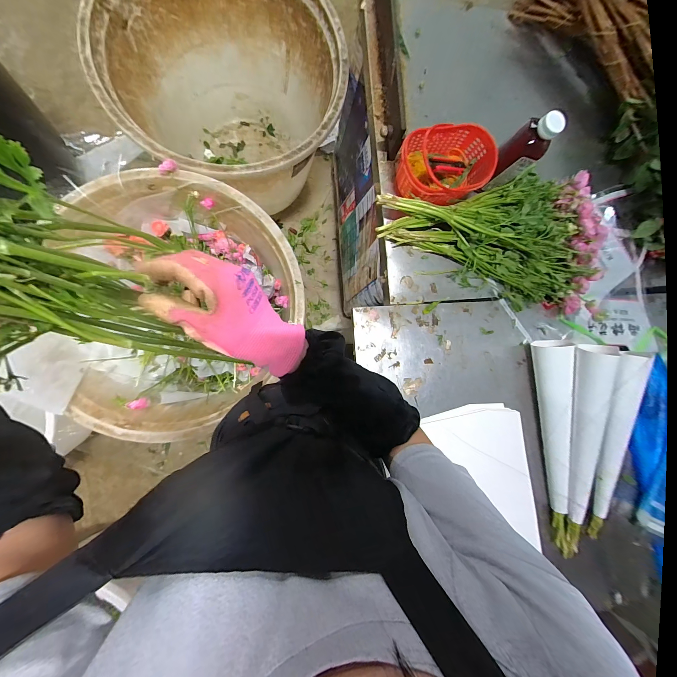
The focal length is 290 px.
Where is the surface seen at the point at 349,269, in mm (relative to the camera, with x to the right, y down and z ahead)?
(42, -271, 1129)

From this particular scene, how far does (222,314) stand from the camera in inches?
8.89

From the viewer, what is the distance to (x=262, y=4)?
1.03 m

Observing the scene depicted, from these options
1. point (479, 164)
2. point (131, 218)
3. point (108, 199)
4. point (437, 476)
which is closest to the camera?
point (437, 476)

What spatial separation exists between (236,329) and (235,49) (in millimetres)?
1512

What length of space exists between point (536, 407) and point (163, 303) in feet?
2.75

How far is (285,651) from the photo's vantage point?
0.533ft

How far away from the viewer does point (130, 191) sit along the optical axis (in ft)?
2.66

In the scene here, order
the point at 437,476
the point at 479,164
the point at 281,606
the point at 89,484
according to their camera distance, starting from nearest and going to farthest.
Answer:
the point at 281,606 < the point at 437,476 < the point at 479,164 < the point at 89,484

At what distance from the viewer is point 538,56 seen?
0.74 metres

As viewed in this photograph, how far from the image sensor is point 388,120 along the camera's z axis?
0.67 metres

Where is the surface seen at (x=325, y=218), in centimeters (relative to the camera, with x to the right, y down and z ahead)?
(-6.4, -60.8, 145.1)

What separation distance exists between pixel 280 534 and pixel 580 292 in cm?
89.1

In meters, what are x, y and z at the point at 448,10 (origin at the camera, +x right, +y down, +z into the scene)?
(0.273, -0.818, 0.714)

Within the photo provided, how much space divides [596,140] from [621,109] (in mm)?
94

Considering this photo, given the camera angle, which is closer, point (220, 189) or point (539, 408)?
point (539, 408)

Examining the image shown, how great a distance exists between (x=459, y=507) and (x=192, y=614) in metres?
0.21

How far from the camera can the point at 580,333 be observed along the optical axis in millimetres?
756

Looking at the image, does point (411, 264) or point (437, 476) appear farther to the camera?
point (411, 264)

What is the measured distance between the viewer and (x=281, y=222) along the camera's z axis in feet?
4.67

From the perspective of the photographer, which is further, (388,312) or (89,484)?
(89,484)

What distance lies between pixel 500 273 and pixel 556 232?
14.3 cm

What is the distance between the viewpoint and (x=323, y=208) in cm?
147.0
